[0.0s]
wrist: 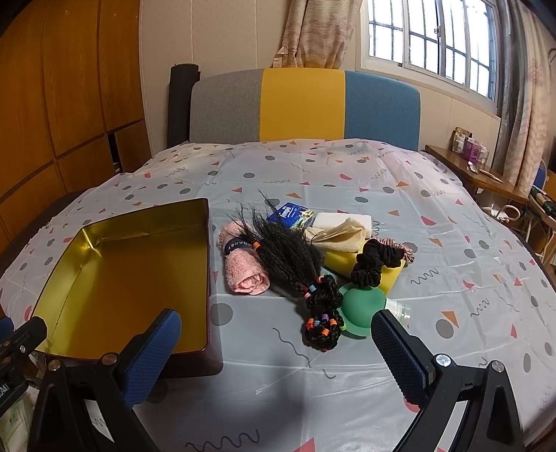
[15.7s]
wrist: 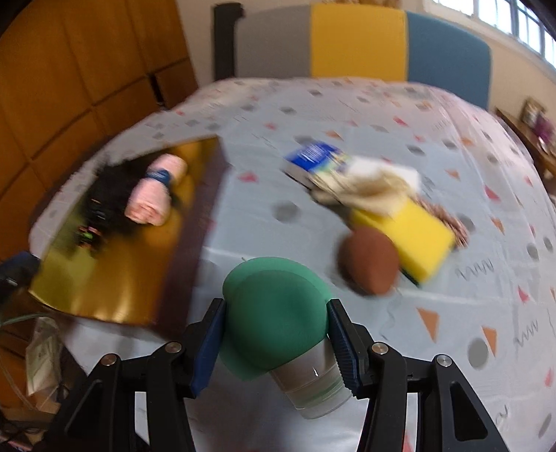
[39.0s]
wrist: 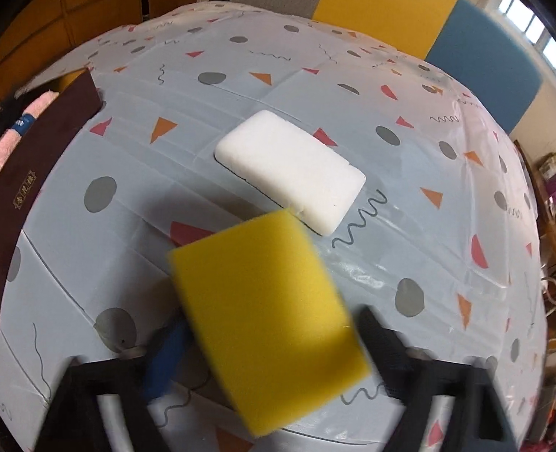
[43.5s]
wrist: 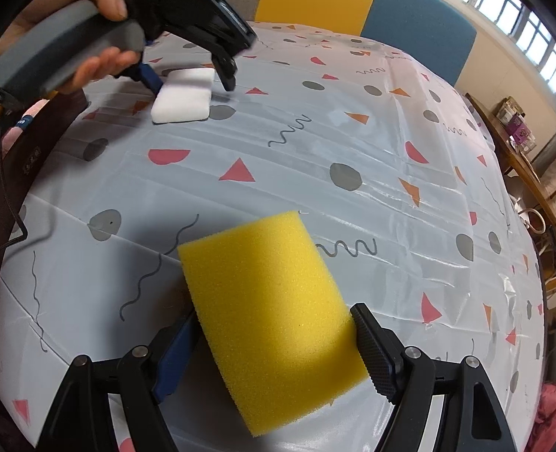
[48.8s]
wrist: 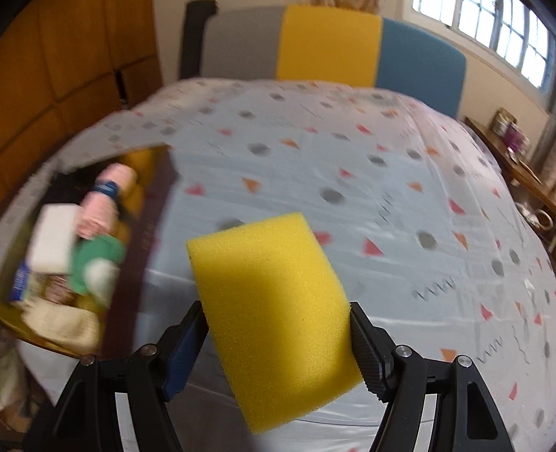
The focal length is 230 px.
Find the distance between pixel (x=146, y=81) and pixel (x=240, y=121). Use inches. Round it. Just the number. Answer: 46
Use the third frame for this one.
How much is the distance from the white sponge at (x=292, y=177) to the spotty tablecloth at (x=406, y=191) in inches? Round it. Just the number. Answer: 5
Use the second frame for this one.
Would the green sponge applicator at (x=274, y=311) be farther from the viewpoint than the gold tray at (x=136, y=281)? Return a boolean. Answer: false
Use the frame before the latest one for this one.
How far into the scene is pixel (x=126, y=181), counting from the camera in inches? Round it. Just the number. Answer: 6
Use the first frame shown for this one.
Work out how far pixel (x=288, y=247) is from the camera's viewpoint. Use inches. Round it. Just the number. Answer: 10
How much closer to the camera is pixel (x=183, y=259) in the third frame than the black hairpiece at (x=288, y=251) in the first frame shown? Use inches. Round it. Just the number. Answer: 6
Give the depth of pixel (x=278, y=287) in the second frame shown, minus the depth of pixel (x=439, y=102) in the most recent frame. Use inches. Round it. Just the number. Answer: -21
